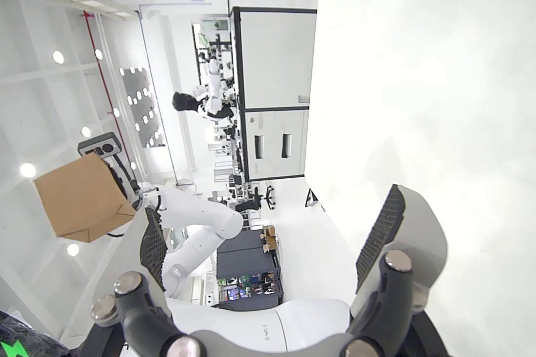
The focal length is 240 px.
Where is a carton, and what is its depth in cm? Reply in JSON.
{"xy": [83, 198], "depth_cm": 27.9}
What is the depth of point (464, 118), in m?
0.28
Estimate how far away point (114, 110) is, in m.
6.04
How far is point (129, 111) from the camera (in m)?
6.29
